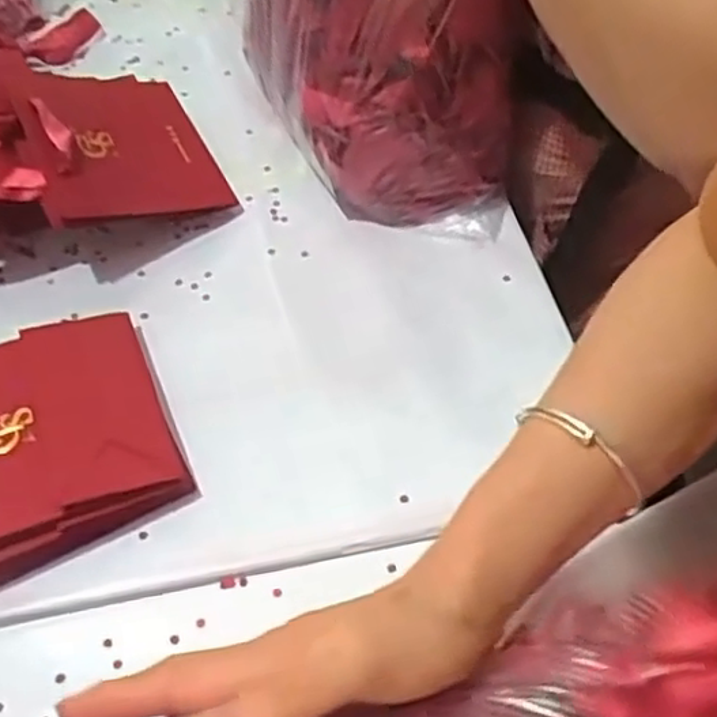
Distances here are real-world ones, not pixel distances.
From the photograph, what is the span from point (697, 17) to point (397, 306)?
257 millimetres

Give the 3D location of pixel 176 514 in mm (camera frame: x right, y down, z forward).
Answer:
(-106, 90, 481)

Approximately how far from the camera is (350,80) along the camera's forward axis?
541 millimetres

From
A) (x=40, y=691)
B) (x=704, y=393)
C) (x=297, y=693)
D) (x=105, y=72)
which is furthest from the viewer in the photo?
(x=105, y=72)

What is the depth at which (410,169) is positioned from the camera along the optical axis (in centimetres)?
58.2

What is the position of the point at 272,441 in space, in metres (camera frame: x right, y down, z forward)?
(-0.053, 0.051, 0.510)

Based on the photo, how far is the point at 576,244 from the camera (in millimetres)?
640

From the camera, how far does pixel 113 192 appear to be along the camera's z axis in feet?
1.86

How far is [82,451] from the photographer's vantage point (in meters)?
0.48

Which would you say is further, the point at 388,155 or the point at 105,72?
the point at 105,72

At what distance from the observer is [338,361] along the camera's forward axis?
0.55 m

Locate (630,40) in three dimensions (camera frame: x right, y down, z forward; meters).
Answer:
(0.132, -0.155, 0.400)

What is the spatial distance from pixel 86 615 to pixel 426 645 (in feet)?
0.82

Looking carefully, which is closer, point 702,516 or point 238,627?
point 702,516

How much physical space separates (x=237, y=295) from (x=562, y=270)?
0.842ft

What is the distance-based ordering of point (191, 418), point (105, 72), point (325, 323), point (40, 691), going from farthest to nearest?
point (105, 72) > point (325, 323) > point (191, 418) > point (40, 691)

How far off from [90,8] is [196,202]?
33.7 cm

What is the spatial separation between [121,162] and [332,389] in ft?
0.76

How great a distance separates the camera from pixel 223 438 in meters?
0.51

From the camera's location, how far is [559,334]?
1.784 ft

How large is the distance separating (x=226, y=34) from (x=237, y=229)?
0.26 metres

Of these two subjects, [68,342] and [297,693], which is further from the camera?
[68,342]

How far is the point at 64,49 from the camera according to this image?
76.3cm
